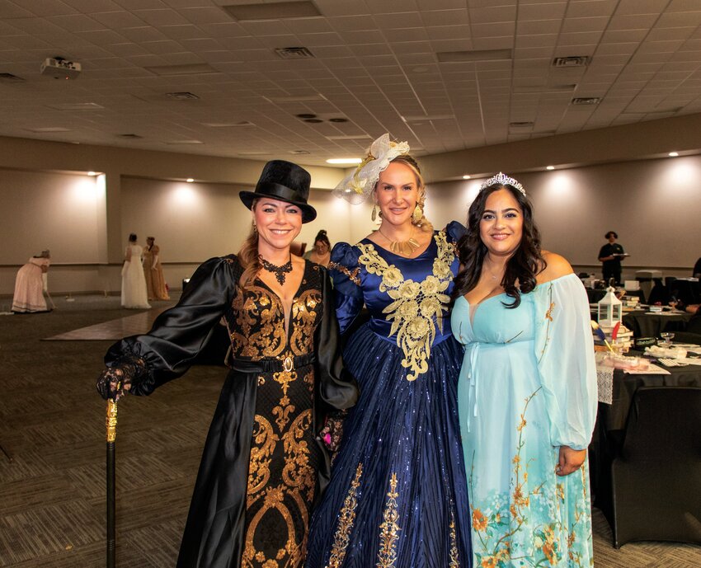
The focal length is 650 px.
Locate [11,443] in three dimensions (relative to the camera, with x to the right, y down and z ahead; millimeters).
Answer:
(-2365, 1112, 4562)

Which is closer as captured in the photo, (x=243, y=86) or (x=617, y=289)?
(x=617, y=289)

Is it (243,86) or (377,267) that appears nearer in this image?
(377,267)

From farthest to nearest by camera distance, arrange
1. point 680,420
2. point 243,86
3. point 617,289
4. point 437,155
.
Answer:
point 437,155 → point 243,86 → point 617,289 → point 680,420

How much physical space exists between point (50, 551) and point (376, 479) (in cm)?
172

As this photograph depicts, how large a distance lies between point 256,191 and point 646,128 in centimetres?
1314

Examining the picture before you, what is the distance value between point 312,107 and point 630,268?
7941 millimetres

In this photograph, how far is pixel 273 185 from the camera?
2.21 metres

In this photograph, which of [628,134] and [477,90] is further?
[628,134]

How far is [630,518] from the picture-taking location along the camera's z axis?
3.04 metres

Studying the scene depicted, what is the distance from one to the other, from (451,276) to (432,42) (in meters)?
6.15

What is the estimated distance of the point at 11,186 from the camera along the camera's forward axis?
1588 cm

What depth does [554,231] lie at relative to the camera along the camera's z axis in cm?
1619

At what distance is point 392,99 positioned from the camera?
10.9 m

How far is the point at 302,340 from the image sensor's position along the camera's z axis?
229cm

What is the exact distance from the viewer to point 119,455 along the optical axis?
4.30 meters

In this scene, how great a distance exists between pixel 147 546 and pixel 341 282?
1617mm

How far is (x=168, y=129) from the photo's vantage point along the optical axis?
13742 millimetres

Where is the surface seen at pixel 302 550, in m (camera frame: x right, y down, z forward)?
(-0.17, 0.94, 2.31)

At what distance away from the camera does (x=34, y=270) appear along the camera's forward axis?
42.8 ft

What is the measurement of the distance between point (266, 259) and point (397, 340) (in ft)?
1.93

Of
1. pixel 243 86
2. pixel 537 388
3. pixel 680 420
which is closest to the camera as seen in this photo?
pixel 537 388

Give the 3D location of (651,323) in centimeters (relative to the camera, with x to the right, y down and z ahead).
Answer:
(284, 37, 616)
